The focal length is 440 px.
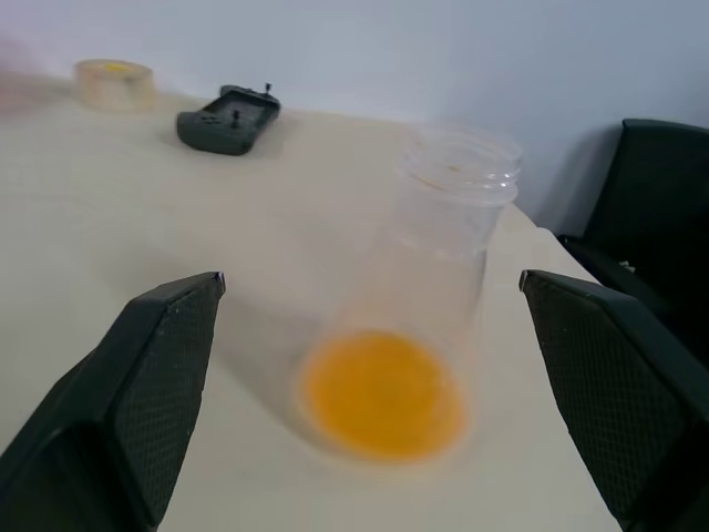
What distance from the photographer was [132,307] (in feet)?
0.243

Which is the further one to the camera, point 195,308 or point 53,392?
point 195,308

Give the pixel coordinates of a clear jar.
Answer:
[427,320]

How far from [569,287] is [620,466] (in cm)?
3.2

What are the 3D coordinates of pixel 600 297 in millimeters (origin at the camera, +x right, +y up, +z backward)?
(45, -6, -76)

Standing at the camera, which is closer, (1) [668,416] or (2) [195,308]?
(1) [668,416]

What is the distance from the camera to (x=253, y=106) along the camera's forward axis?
683mm

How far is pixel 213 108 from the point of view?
626 mm

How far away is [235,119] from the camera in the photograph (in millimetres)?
574

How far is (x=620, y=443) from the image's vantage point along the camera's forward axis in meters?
0.066

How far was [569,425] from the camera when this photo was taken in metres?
0.080

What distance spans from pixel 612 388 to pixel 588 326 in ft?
0.037

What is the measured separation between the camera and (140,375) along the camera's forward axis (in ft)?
0.202

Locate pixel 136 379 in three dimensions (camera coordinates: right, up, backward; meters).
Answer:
(-0.029, -0.016, -0.061)

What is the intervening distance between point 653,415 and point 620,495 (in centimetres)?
1.5

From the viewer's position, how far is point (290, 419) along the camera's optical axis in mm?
249

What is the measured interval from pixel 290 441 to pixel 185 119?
46.9cm
